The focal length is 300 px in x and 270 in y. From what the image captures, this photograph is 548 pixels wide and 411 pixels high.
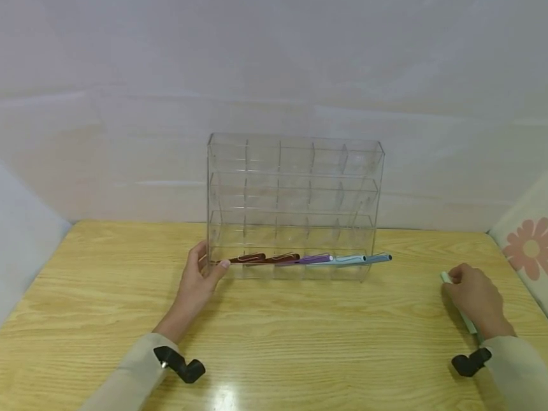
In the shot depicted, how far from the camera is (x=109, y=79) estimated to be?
45.4 centimetres

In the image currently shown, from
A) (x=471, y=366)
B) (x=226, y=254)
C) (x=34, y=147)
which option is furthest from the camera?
(x=226, y=254)

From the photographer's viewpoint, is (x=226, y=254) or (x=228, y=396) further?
(x=226, y=254)

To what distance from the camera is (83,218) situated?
0.685m

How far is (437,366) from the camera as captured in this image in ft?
1.616

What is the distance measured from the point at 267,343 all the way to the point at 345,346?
5.22 inches

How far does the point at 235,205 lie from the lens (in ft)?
2.135

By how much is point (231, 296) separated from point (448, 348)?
15.77 inches

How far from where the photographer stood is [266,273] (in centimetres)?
60.3

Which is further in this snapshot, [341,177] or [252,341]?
[341,177]

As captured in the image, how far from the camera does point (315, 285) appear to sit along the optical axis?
599mm

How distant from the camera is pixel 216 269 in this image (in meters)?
0.535

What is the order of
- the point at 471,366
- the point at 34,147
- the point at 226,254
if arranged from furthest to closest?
the point at 226,254, the point at 34,147, the point at 471,366

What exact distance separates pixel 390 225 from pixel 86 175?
64.7 centimetres

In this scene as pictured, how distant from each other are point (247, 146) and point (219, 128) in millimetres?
59

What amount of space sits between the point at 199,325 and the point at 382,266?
0.384 m

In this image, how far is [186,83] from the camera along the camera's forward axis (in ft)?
1.552

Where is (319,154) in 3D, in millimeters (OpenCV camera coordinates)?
(84, -105, 558)

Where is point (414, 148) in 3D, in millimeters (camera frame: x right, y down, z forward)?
(266, -120, 562)

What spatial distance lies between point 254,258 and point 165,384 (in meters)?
0.244

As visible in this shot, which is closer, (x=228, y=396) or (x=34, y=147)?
(x=228, y=396)

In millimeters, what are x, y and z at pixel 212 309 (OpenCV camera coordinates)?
(-111, 209, 554)

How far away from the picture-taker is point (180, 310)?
1.574 feet
